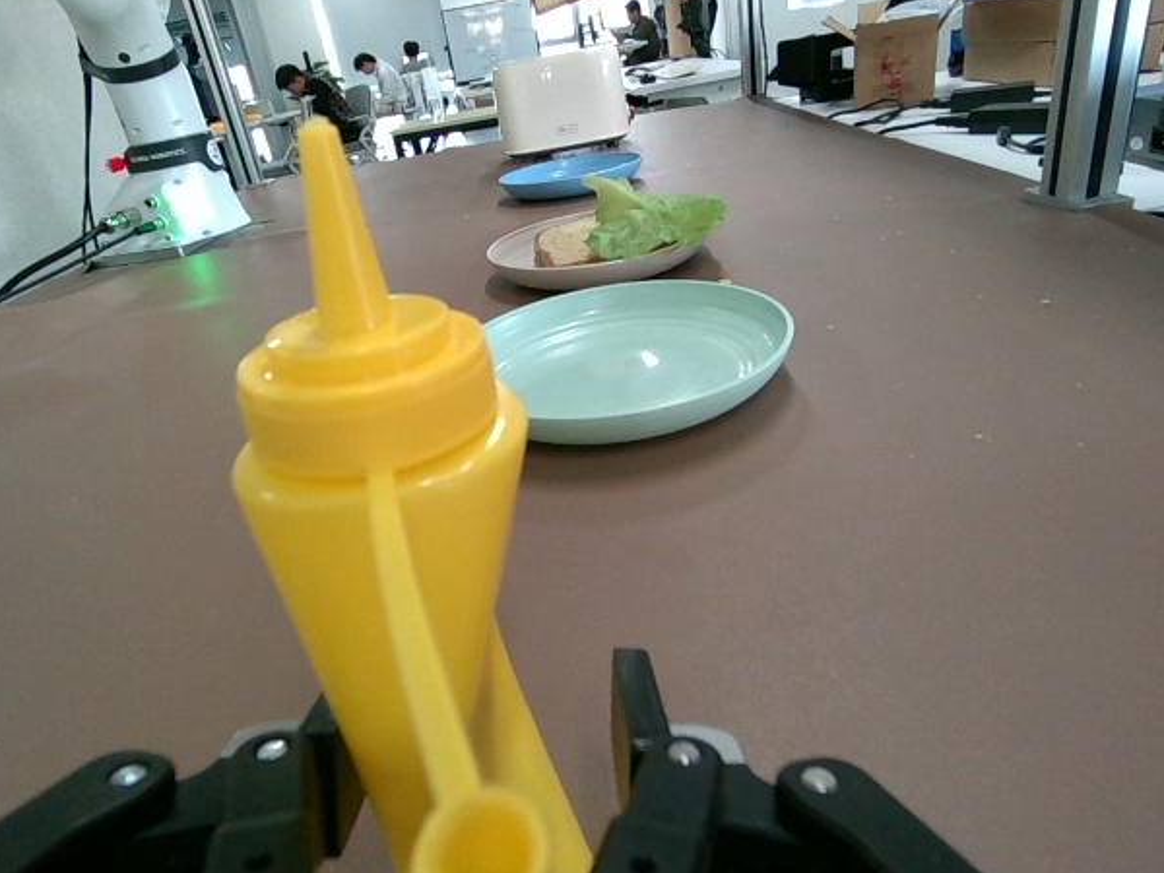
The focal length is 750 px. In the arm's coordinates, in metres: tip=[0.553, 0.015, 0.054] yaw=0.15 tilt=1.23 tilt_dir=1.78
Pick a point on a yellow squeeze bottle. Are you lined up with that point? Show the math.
Yellow squeeze bottle: at (377, 470)
Where the gripper would land if lowered vertically: (550, 853)
Offset right in the image ≈ 0.002 m
Offset up in the image ≈ -0.036 m (as if seen from straight overhead; perspective puts the point's pixel above the landing spot)
Image right, in the arm's axes = (cos(yaw), sin(yaw)) = (cos(0.15), sin(0.15)) = (0.989, 0.149)
Image up, in the arm's axes = (-sin(yaw), cos(yaw)) = (-0.149, 0.989)
Move = offset right × image right + offset up × image up = 0.002 × (0.989, 0.149) + (-0.036) × (-0.149, 0.989) = (0.007, -0.035) m
New position = tip + move = (0.553, 0.015) + (0.007, -0.035) = (0.560, -0.020) m
Length of the move = √(0.007² + (-0.035)²) = 0.036 m
Lined up (within 0.02 m)? 0.036 ≥ 0.02, so no
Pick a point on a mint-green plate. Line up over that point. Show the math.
Mint-green plate: at (631, 361)
Where the gripper would land if lowered vertically: (550, 853)
Offset right in the image ≈ 0.054 m
Offset up in the image ≈ 0.292 m
Image right, in the arm's axes = (cos(yaw), sin(yaw)) = (cos(0.15), sin(0.15)) = (0.989, 0.149)
Image up, in the arm's axes = (-sin(yaw), cos(yaw)) = (-0.149, 0.989)
Move = offset right × image right + offset up × image up = 0.054 × (0.989, 0.149) + 0.292 × (-0.149, 0.989) = (0.010, 0.297) m
New position = tip + move = (0.553, 0.015) + (0.010, 0.297) = (0.563, 0.312) m
Length of the move = √(0.010² + 0.297²) = 0.297 m
Lined up before moving (within 0.02 m)? 0.297 ≥ 0.02, so no
